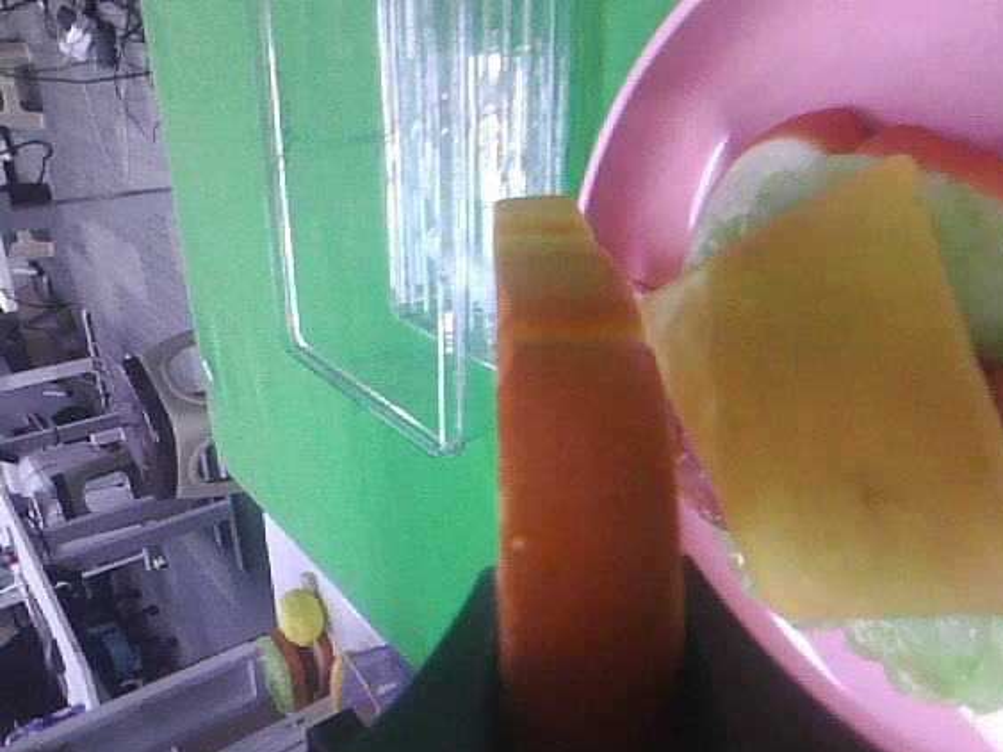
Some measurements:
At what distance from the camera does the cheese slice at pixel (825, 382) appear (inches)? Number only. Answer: 6.3
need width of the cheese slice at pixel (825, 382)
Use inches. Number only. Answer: 2.0
